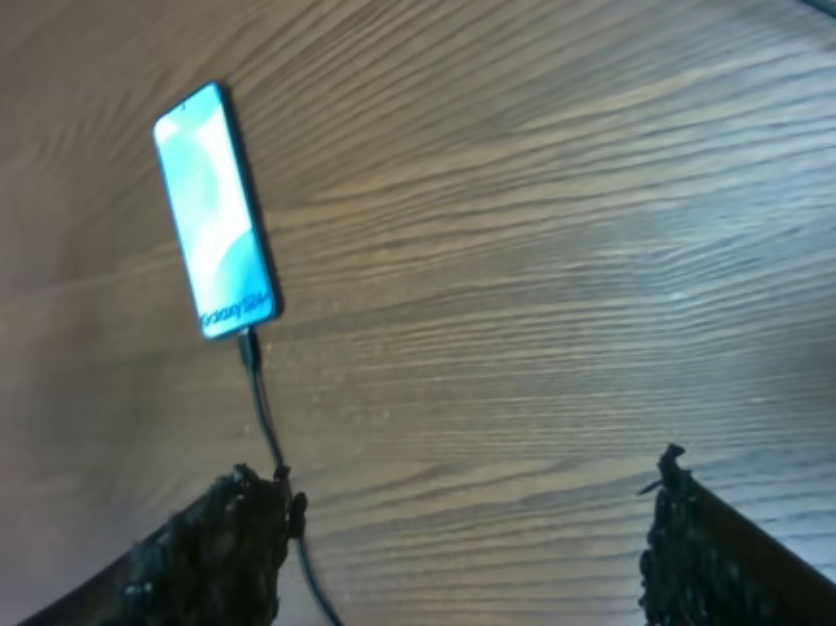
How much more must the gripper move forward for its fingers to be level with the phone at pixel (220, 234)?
approximately 30.7 cm
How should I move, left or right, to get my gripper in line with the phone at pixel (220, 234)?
left
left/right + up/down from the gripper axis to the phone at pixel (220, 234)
left 16.7 cm, down 7.2 cm
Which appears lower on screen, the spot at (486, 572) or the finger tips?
the spot at (486, 572)
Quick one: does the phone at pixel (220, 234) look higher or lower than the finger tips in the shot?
higher
